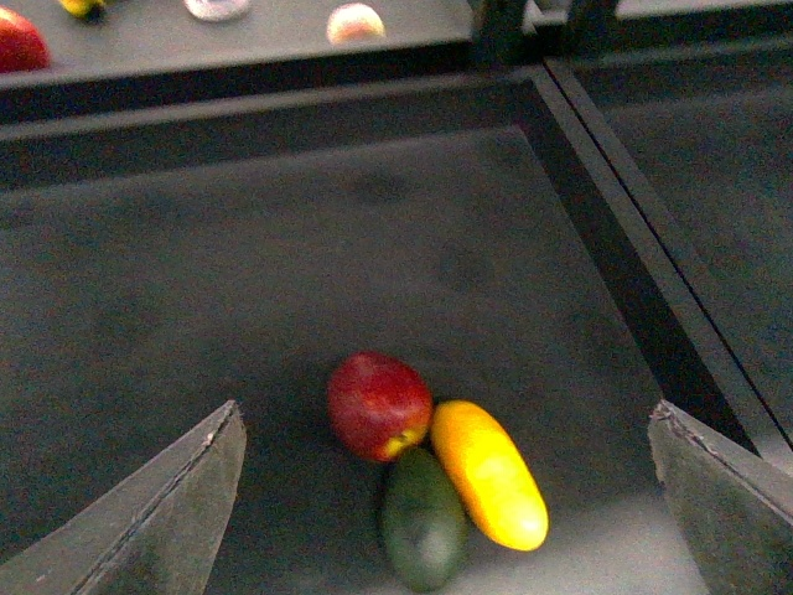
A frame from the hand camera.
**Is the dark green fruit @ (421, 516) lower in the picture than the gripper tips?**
Yes.

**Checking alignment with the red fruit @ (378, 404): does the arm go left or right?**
Left, no doubt.

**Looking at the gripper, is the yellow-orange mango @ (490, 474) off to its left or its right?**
Right.

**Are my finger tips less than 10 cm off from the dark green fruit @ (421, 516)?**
no

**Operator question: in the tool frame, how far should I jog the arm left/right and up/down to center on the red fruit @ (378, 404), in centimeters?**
You'd move 2.2 cm left and 18.1 cm down.

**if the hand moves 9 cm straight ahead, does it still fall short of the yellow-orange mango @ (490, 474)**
yes

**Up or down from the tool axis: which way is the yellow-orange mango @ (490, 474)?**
Go down.

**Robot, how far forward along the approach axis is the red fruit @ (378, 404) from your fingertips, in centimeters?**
20.6 cm ahead.

